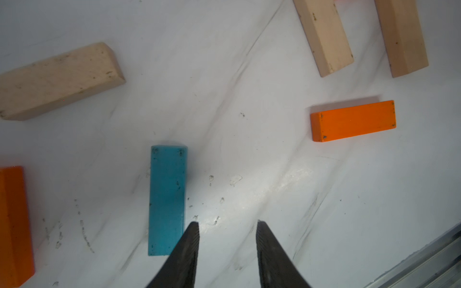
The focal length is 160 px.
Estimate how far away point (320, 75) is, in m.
0.169
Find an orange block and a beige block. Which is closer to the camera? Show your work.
Orange block: pixel (335, 124), depth ≈ 15.9 cm
Beige block: pixel (42, 86), depth ≈ 12.3 cm
Comparison: 12.3 < 15.9
Closer: beige block
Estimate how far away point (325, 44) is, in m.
0.155
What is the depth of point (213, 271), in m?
0.162
